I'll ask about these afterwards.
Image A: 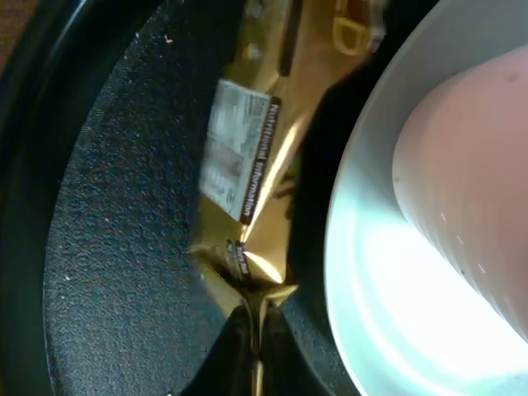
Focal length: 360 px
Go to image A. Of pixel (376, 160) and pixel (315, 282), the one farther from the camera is pixel (315, 282).
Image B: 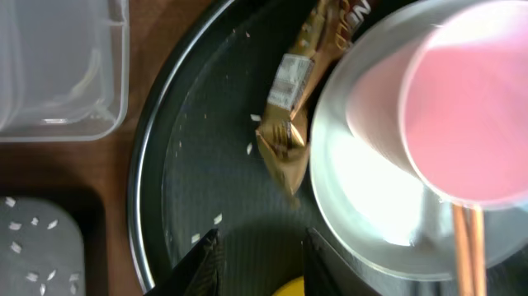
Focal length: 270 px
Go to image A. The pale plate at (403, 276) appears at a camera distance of 12.8 centimetres.
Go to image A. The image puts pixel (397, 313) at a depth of 13.1 centimetres.
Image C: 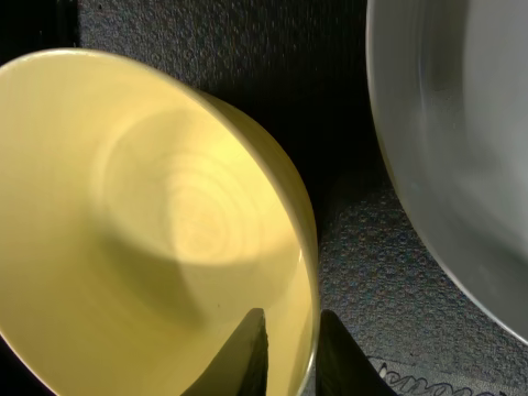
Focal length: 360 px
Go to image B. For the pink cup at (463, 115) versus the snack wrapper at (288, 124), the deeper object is the snack wrapper.
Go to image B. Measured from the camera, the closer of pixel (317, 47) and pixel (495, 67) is pixel (495, 67).
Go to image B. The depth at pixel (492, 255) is 19.1 centimetres.
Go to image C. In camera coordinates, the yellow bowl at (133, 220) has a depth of 14.4 centimetres.
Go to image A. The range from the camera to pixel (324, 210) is 12.2 centimetres.
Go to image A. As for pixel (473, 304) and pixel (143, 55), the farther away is pixel (473, 304).
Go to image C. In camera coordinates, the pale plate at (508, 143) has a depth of 9.5 centimetres.
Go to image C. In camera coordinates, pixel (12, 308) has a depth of 12.5 centimetres.
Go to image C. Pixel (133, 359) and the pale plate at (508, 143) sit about 14.5 centimetres from each other.
